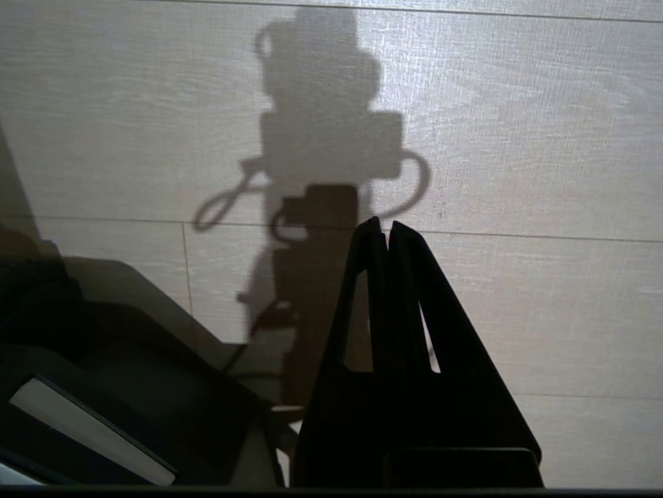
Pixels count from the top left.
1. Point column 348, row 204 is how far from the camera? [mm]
about 433 millimetres
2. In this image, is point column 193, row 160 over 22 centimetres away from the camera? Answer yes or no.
yes
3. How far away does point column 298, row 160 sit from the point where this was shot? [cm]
about 41.9 centimetres
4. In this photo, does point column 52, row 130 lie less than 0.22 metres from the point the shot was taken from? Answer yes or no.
no
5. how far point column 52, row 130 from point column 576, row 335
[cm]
about 56.7 centimetres
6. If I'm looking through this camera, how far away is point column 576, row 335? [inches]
about 18.7 inches
